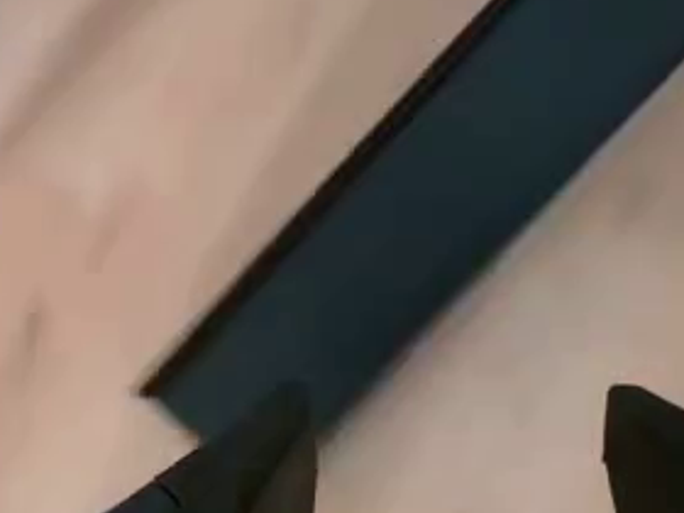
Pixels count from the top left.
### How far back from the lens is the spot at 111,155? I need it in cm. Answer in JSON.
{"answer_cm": 27.7}

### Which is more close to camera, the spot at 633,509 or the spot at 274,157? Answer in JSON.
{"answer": "spot at 633,509"}

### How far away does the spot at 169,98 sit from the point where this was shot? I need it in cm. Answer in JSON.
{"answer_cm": 28.3}

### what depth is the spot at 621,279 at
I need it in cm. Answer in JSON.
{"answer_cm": 25.3}

